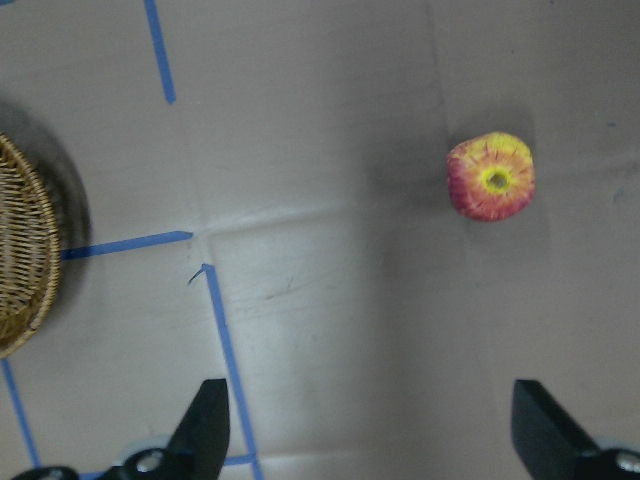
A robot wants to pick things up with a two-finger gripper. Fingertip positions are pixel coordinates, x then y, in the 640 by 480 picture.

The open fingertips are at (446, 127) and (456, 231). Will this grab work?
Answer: Yes

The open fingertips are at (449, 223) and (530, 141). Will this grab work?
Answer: Yes

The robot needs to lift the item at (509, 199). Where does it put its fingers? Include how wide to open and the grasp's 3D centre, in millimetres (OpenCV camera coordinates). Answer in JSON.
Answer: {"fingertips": [[467, 230], [500, 121]], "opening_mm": 86, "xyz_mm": [120, -48, 361]}

